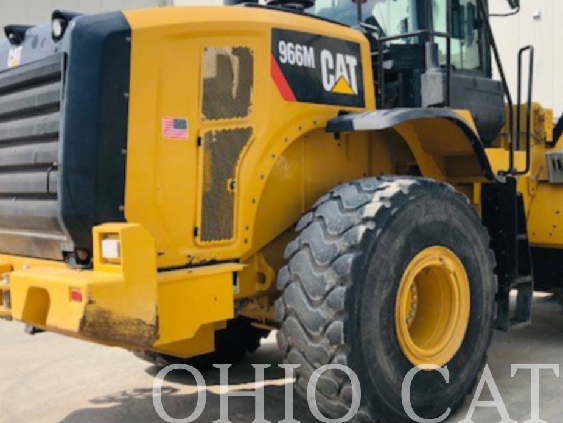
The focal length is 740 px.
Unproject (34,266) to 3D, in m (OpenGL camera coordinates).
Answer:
(-1.22, -0.27, -3.78)

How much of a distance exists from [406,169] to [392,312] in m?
1.37

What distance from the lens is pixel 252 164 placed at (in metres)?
3.73

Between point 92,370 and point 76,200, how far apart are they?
2549 mm

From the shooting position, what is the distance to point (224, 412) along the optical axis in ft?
14.6

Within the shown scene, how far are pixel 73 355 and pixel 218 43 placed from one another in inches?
133

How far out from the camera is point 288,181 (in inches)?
160

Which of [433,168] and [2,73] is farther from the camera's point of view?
[433,168]

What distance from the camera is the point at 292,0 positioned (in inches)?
173

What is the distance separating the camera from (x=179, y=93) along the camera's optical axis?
353cm

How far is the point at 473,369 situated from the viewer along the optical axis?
416cm

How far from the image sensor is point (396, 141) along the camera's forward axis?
4.71m

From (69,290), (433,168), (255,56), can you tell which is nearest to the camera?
(69,290)

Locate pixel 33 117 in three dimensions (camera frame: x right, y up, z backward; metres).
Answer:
(-1.23, 0.47, -3.80)

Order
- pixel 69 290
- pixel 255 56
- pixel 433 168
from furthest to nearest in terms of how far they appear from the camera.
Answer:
1. pixel 433 168
2. pixel 255 56
3. pixel 69 290

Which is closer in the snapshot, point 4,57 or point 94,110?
point 94,110

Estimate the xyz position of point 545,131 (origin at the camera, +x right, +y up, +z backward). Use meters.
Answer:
(2.23, 0.68, -6.14)

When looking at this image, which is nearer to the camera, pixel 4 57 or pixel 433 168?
pixel 4 57

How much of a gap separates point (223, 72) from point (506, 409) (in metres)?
2.48

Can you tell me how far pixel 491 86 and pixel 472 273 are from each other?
1.77m

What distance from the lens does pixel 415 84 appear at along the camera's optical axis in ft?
15.7

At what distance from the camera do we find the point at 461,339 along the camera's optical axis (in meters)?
4.09

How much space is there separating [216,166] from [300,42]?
900 millimetres
